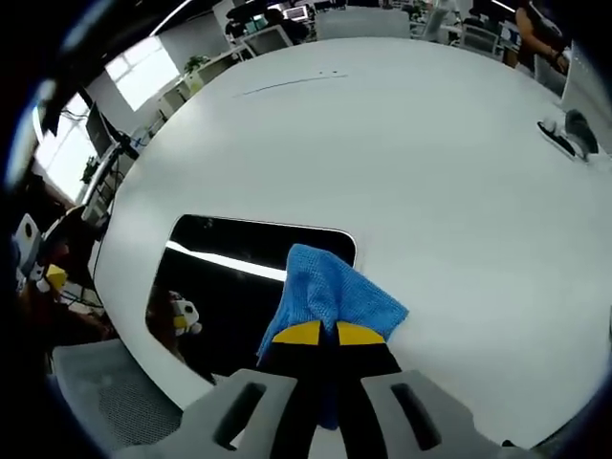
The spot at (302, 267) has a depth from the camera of 4.8 inches.
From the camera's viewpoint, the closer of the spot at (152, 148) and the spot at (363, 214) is the spot at (363, 214).
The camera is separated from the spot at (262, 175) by 8.6 inches.
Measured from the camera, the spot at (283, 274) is 6.0 inches away.
